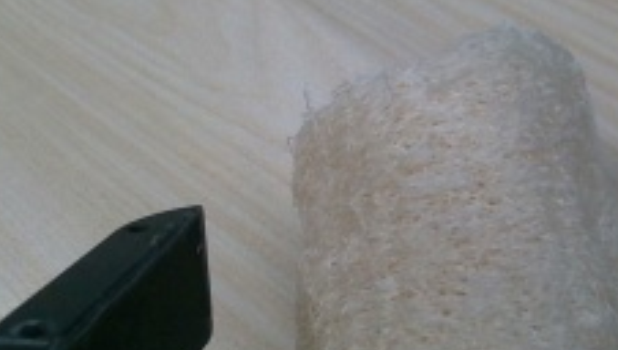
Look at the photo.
From the camera's viewpoint, the closer of the spot at pixel [225, 307] and the loofah at [485, 302] is the loofah at [485, 302].
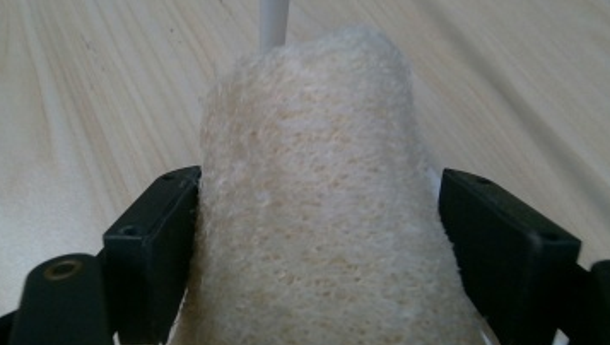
From the camera's viewpoint, the closer of the spot at pixel [515, 258] and the spot at pixel [103, 159] is the spot at pixel [515, 258].
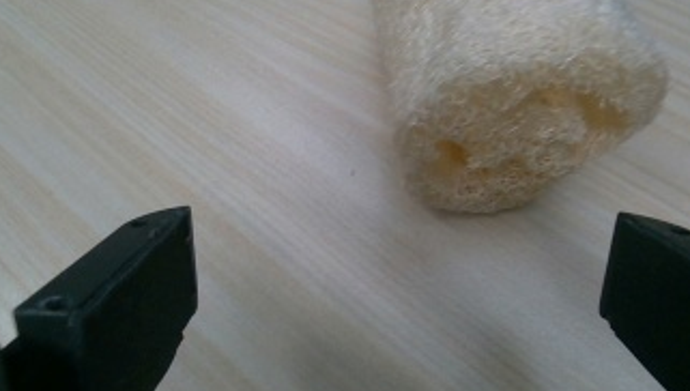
From the camera's viewpoint, the closer of the spot at pixel [52, 129] and the loofah at [514, 69] is the loofah at [514, 69].
